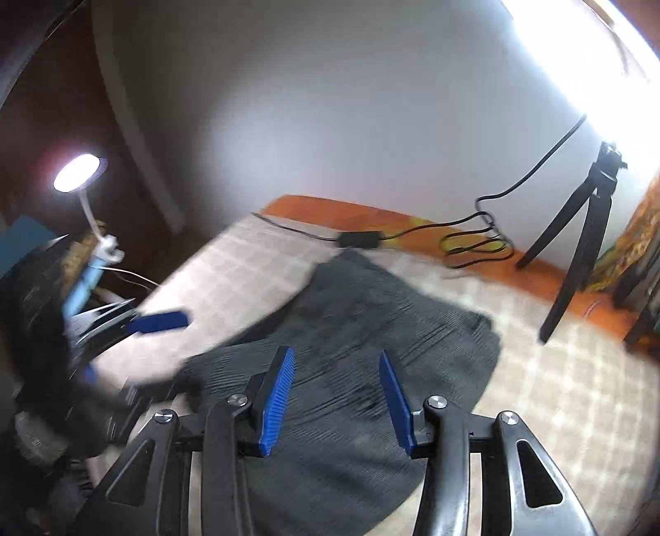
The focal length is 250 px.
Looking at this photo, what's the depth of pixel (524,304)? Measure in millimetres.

232 mm

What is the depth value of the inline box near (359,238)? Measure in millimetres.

375 mm

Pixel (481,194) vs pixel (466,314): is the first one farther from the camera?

yes

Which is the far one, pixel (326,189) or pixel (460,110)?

pixel (326,189)

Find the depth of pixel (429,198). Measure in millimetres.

326 mm

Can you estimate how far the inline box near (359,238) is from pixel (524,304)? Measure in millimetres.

251 mm

